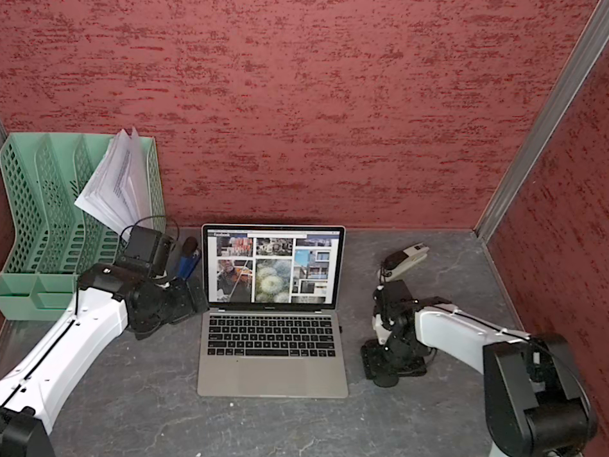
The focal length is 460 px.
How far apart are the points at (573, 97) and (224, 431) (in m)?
0.97
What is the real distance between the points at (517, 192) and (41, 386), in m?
1.14
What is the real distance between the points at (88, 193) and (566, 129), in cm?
98.9
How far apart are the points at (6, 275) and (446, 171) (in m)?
1.05
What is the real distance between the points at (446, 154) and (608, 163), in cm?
31.5
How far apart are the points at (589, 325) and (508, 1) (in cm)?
62.1
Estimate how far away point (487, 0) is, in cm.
83.2
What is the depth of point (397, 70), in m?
0.93
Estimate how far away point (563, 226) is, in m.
0.98
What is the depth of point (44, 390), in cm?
46.4
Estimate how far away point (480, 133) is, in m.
1.04
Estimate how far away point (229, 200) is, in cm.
119.5
